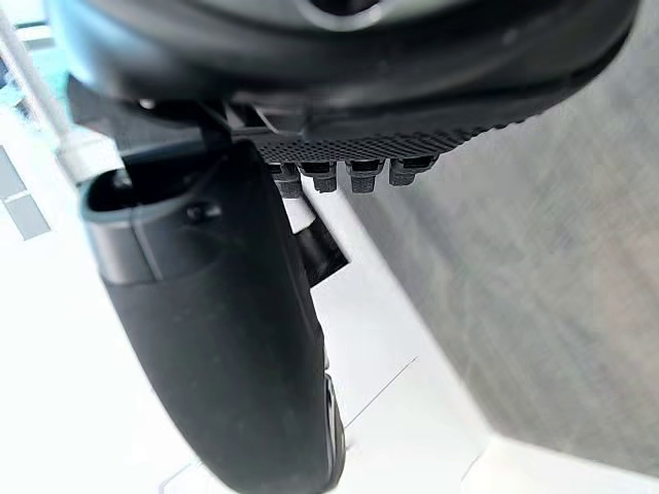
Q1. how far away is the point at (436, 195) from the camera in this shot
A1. Somewhere near 82.2 cm.

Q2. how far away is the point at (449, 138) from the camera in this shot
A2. Somewhere near 7.3 cm.

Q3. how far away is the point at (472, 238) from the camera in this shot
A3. Somewhere near 80.2 cm.

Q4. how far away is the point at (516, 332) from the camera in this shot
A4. Somewhere near 83.2 cm.

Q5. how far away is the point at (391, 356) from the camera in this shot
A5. Somewhere near 96.7 cm.

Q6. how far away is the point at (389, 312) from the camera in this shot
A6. Somewhere near 100.9 cm.

